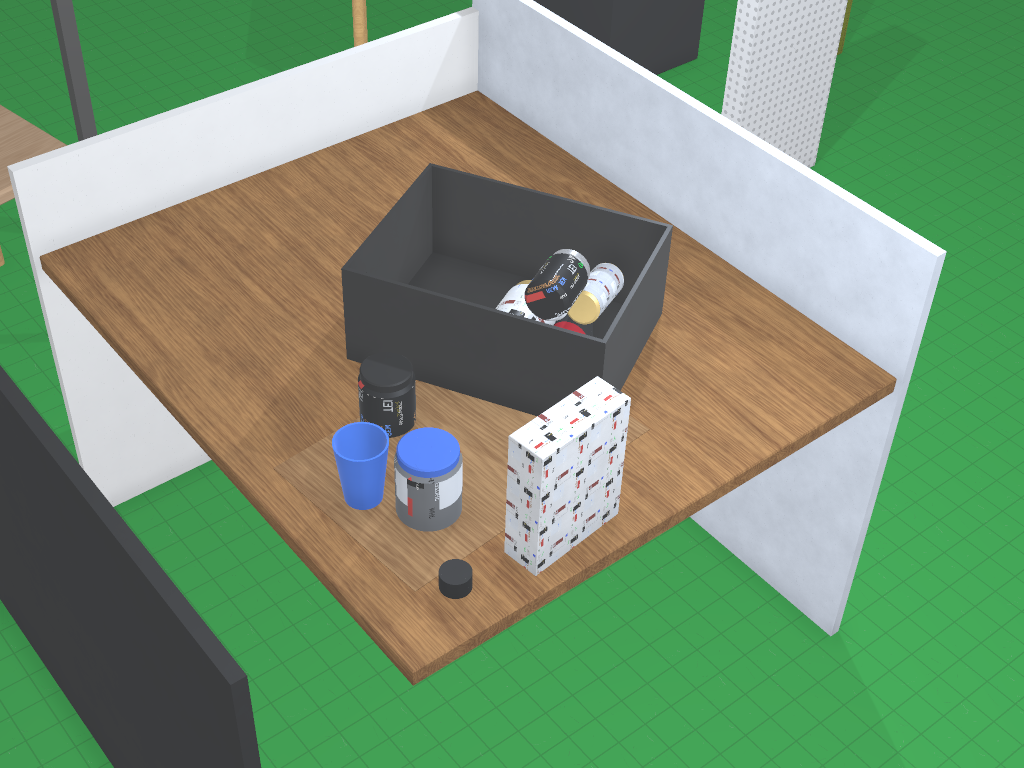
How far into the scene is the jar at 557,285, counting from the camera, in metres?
About 2.01 metres.
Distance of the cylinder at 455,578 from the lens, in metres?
About 1.81 metres.
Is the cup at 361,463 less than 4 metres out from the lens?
Yep.
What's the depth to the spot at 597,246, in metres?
About 2.22 metres.
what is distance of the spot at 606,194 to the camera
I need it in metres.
About 2.51 metres.
